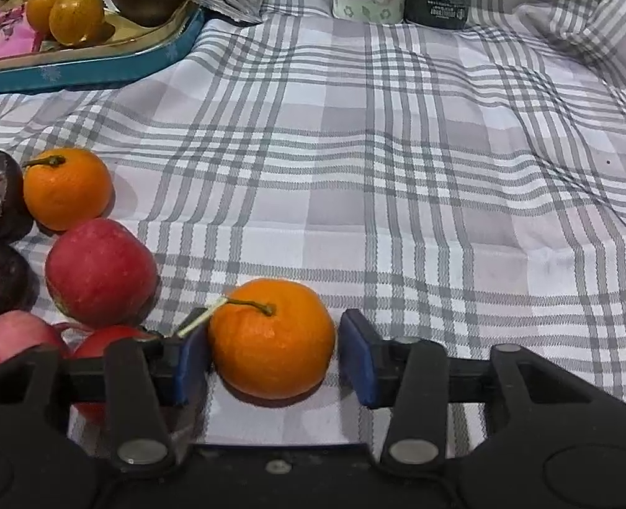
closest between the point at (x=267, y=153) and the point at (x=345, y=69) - The point at (x=267, y=153).
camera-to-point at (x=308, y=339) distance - 12.7 cm.
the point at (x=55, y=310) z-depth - 16.9 cm.
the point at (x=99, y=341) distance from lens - 13.1 cm.
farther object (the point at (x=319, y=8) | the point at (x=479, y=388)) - The point at (x=319, y=8).
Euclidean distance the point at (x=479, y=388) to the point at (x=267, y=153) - 17.3 cm.
